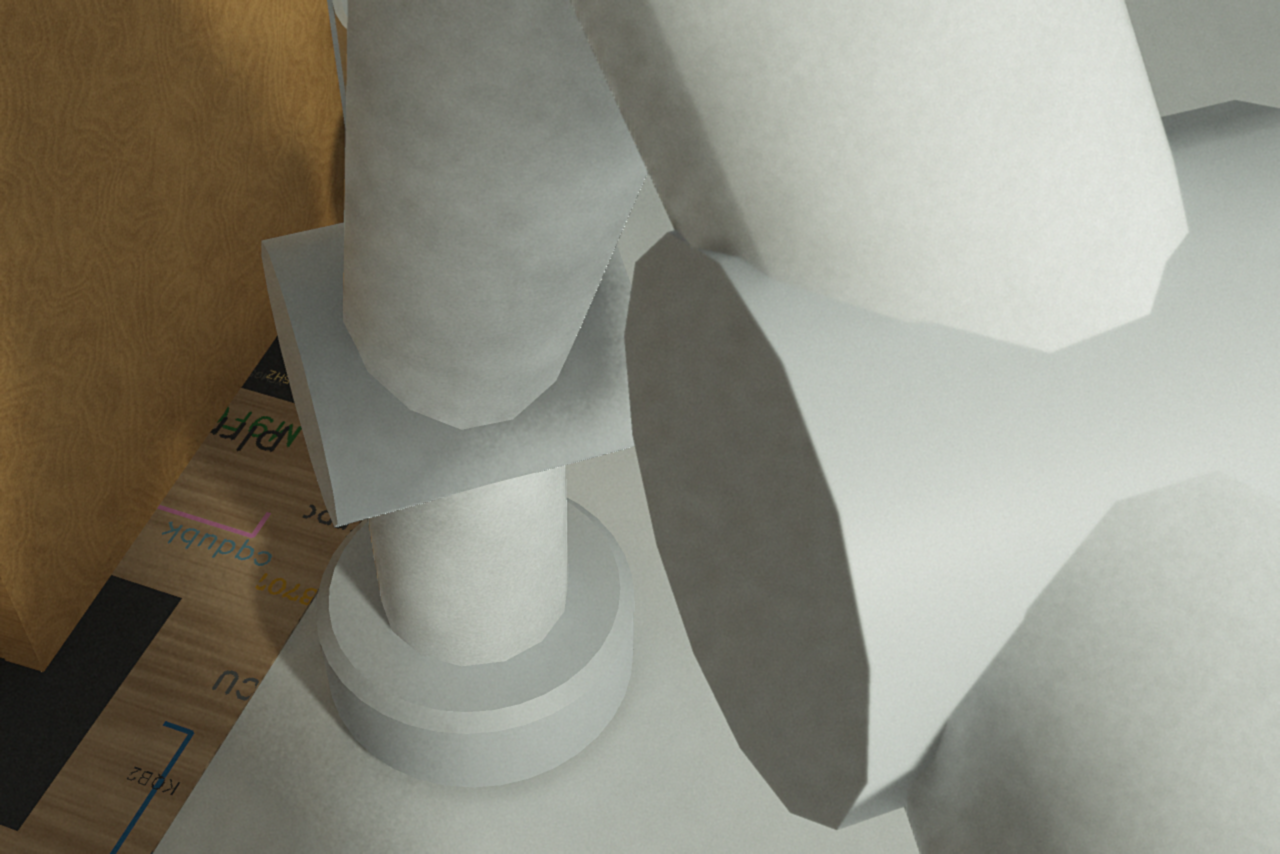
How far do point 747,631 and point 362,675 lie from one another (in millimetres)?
256

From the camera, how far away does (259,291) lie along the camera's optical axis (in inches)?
20.88

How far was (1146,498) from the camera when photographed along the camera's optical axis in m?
0.151

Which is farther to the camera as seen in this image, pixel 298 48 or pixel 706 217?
pixel 298 48

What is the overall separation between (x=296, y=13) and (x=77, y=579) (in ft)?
0.632

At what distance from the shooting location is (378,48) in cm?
20.9

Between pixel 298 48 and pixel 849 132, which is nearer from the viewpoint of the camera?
pixel 849 132

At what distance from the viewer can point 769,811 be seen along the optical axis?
0.429 meters

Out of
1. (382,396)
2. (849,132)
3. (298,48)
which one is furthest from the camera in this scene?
(298,48)

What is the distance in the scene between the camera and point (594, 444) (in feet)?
1.186

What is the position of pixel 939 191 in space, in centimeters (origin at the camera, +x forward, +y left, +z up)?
(14.4, -2.7, 2.2)

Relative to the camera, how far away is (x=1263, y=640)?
5.62 inches

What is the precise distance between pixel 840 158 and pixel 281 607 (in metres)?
0.360

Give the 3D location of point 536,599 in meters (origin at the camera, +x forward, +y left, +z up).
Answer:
(0.409, 0.027, -0.045)

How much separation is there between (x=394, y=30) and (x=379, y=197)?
51 mm

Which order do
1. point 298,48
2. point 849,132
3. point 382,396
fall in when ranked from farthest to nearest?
point 298,48 → point 382,396 → point 849,132

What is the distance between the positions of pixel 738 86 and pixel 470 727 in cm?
29.2

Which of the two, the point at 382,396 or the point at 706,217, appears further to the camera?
the point at 382,396

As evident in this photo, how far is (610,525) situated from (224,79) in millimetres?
180

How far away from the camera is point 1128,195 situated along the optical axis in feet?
0.497

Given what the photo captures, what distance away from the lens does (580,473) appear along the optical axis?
1.680 feet

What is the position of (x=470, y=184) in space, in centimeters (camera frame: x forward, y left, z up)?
(22.7, 2.4, 3.5)

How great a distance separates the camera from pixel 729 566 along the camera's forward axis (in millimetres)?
178
